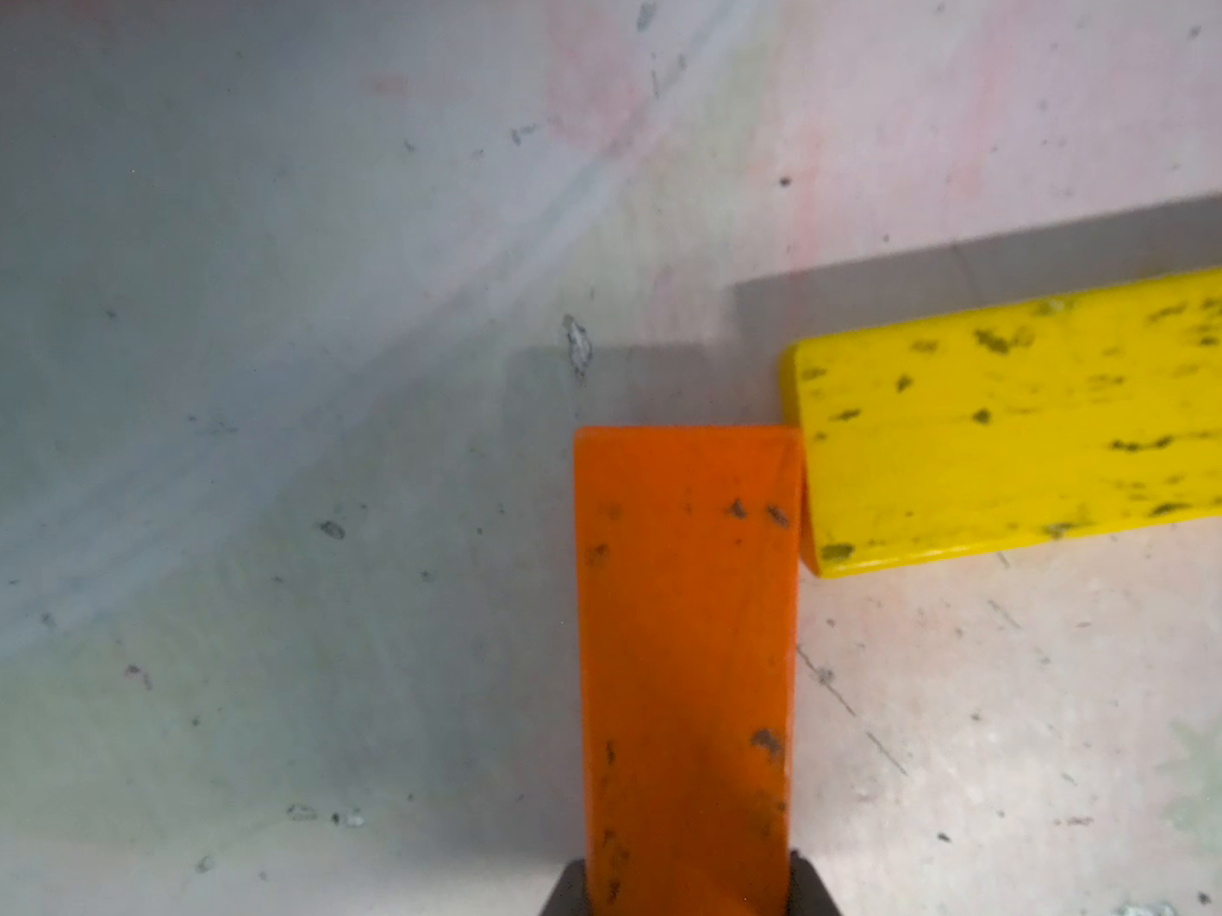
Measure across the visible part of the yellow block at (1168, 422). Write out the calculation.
True size: about 2.9 cm
Edge pixels: (1144, 282), (1185, 518)
Apparent size = sqrt((1185 - 1144)^2 + (518 - 282)^2) = 240 px
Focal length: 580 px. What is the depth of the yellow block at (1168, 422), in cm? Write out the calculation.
Depth = focal length * true size / apparent size = 580 * 2.9 / 240 = 7.0 cm
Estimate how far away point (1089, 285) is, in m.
0.082
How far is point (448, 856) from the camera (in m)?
0.099
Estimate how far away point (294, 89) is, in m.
0.078
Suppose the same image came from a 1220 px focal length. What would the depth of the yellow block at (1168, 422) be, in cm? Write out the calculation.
Depth = focal length * true size / apparent size = 1220 * 2.9 / 240 = 14.7 cm
